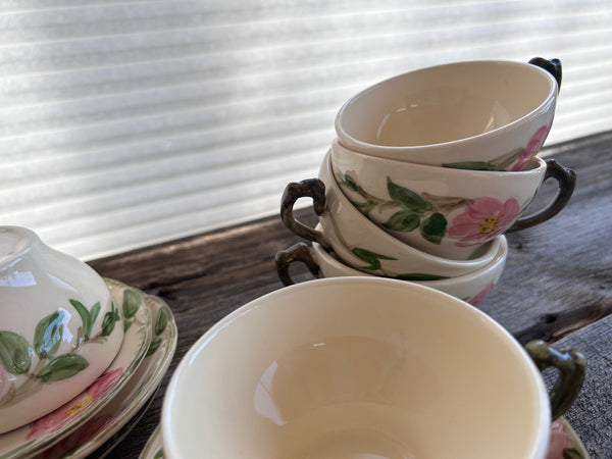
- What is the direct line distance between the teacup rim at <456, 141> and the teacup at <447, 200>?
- It's about 1.1 inches.
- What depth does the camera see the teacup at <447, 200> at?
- Roughly 13.6 inches from the viewpoint.
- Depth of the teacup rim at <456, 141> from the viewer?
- Roughly 13.3 inches.
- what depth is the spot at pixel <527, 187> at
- The spot at pixel <527, 187> sits about 13.9 inches away.
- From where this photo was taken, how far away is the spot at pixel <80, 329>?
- It's 13.1 inches away.
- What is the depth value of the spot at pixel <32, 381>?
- Its depth is about 12.5 inches.
